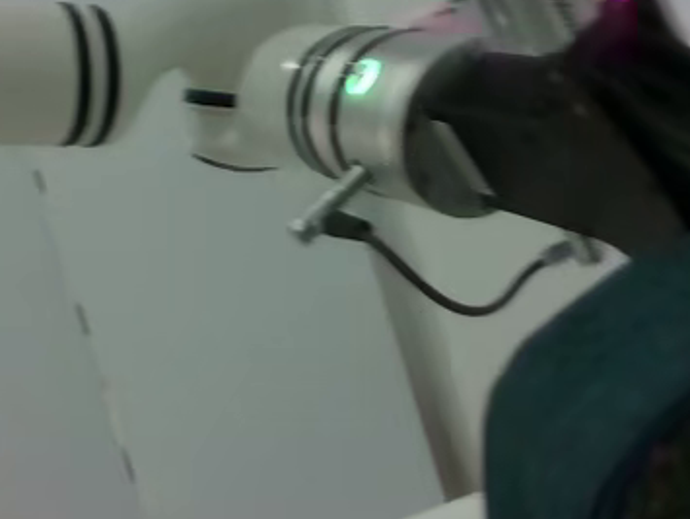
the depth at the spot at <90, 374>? 150 cm.
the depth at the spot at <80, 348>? 150 cm.
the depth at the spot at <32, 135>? 46 cm.
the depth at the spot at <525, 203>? 37 cm.
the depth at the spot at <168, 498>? 151 cm.
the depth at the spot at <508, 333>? 129 cm.
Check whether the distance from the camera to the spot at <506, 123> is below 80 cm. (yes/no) Yes.
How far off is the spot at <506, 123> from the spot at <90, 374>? 123 cm.
